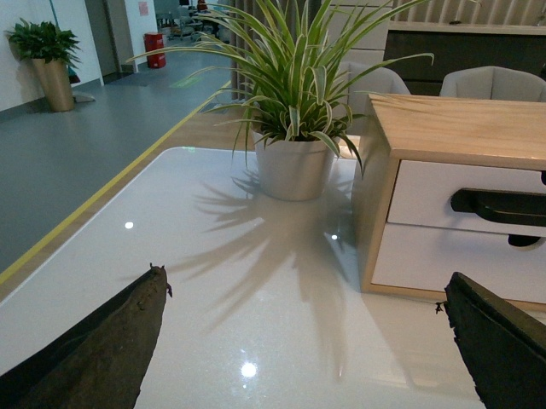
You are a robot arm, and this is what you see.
- The drawer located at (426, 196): how far in front of the fingers, along the direction the hand points? Roughly is fine.
- Approx. 256 millimetres.
- left or right to line up w/ the drawer?
- That's right.
